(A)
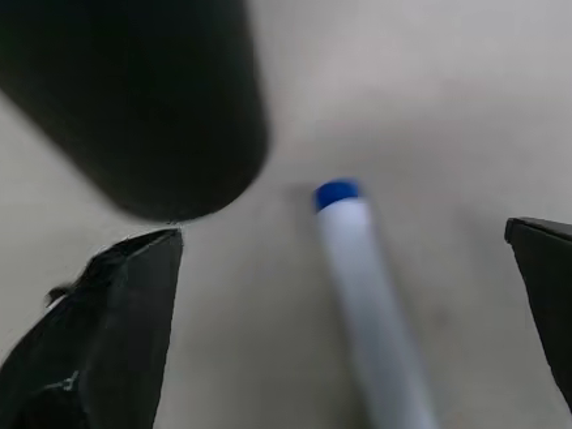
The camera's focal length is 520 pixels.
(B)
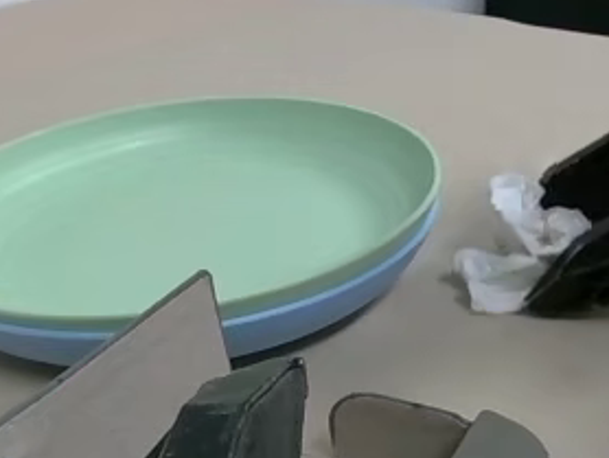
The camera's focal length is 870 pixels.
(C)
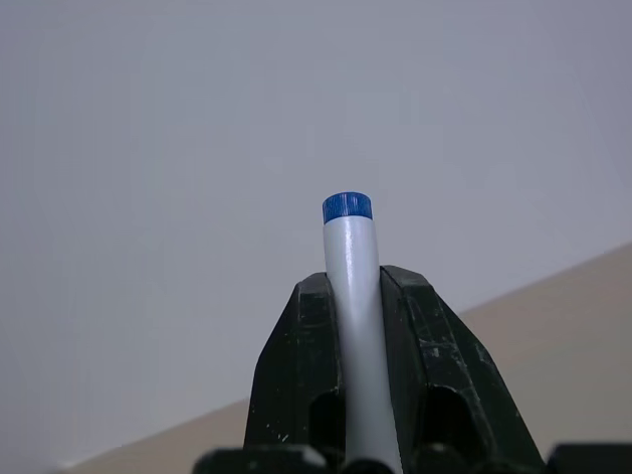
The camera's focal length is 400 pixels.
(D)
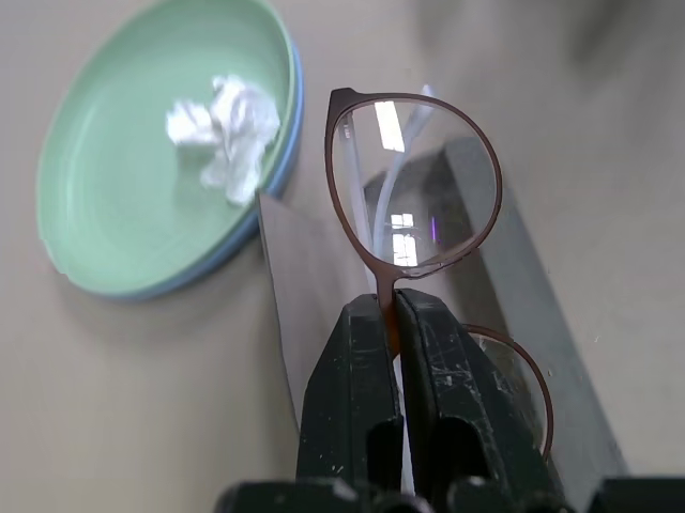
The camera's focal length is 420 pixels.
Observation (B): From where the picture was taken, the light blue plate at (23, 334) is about 26.5 cm away.
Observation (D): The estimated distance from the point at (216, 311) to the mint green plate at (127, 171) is 12.5 cm.
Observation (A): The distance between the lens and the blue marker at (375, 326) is 13.2 cm.
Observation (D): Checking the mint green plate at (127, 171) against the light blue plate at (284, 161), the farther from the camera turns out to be the mint green plate.
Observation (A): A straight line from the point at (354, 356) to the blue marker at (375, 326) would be 1.1 cm long.
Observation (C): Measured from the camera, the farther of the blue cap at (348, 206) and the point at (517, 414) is the blue cap at (348, 206).
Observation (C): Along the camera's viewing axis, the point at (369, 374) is 8.1 cm out.
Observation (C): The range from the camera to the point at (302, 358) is 6.3 cm.
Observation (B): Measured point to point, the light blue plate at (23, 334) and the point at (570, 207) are 19.4 cm apart.
